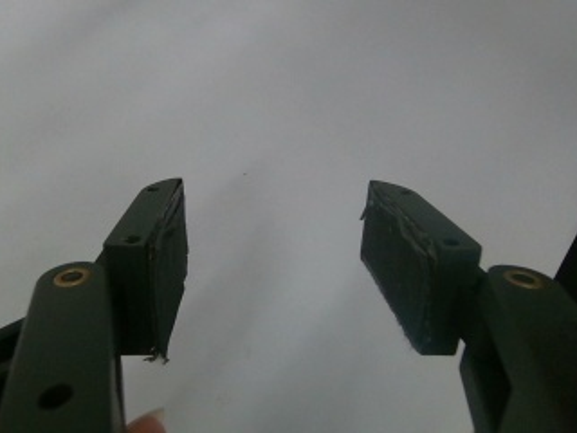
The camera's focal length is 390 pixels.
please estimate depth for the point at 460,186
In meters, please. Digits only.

0.20

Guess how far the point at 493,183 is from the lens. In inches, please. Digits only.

8

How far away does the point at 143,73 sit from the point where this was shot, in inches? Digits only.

7

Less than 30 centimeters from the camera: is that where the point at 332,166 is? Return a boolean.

true

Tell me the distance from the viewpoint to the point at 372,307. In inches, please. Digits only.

7

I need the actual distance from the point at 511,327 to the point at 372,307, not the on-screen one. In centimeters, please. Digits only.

10

